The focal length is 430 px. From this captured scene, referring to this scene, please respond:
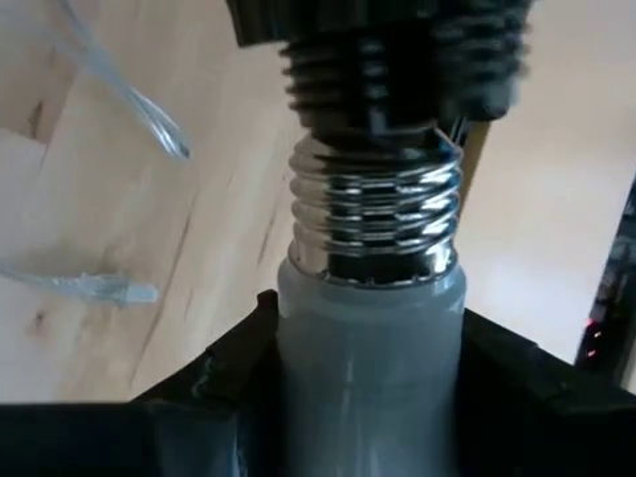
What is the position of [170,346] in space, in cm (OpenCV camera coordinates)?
(-10.2, 7.4, 29.6)

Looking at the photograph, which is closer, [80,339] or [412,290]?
[412,290]

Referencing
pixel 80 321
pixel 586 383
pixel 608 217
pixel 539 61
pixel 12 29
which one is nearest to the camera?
pixel 586 383

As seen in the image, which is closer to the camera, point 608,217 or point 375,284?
point 375,284

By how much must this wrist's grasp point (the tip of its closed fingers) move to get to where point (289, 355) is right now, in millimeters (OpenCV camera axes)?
(-16, 2, -32)

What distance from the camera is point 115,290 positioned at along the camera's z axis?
263 millimetres

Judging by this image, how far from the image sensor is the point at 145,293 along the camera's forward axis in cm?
27.6

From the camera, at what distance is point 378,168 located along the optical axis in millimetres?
67

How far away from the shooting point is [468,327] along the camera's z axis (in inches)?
3.31

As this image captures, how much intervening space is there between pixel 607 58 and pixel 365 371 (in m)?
0.889

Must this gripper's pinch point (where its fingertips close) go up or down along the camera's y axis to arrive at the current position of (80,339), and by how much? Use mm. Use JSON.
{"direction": "down", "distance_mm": 41}

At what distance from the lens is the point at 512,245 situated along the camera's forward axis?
0.623 meters

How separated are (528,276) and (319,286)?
0.708 meters

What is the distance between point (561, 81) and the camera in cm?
62.4

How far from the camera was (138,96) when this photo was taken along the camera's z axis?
0.817ft

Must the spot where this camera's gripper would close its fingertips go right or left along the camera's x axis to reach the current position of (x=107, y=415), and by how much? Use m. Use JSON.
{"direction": "left", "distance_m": 0.028}

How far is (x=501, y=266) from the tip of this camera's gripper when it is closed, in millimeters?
563

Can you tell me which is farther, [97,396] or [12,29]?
[97,396]

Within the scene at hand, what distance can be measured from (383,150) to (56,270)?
0.769 ft

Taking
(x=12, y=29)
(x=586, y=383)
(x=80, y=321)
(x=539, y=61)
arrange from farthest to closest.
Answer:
1. (x=539, y=61)
2. (x=80, y=321)
3. (x=12, y=29)
4. (x=586, y=383)

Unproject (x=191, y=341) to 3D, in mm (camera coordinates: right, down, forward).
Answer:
(-90, 73, 307)

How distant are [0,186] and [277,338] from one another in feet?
0.674

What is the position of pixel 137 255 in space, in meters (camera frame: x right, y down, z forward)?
(-0.112, 0.010, 0.268)

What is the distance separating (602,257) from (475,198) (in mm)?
655

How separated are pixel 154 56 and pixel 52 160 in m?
0.083

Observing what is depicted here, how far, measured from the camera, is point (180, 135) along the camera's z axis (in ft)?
0.889

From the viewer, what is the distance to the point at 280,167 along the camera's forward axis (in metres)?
0.328
